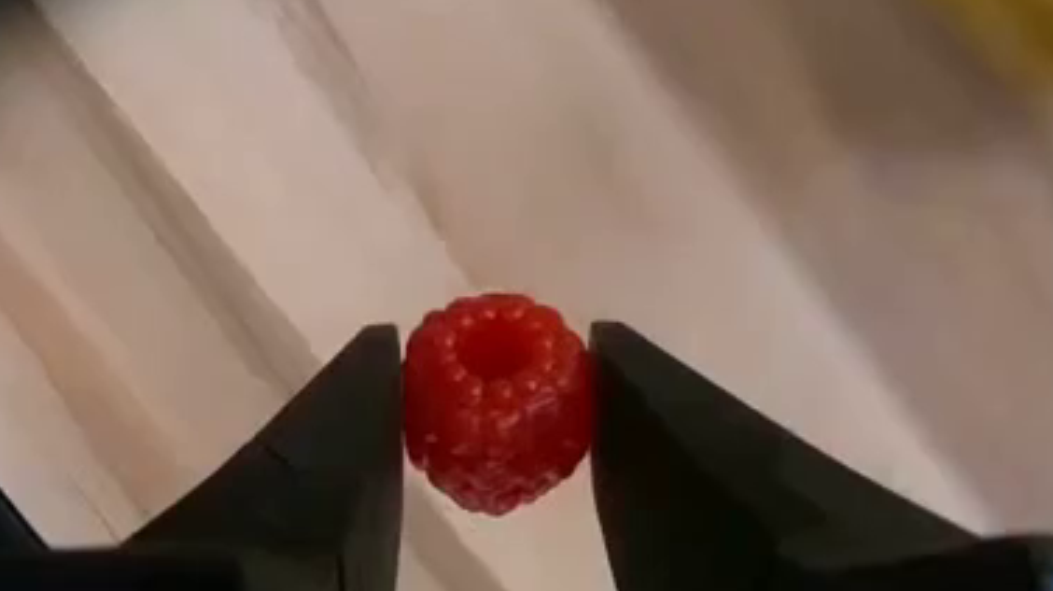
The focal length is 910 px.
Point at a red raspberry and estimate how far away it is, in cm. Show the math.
Pixel: (497, 357)
Edge pixels: (498, 295), (498, 513)
Size in pixels = 513 - 295 = 218 px
True size ≈ 2.4 cm
Distance = focal length · true size / size in pixels = 910 · 2.4 / 218 = 10.0 cm
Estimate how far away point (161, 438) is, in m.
0.207
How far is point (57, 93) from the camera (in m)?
0.187
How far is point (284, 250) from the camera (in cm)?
18.7
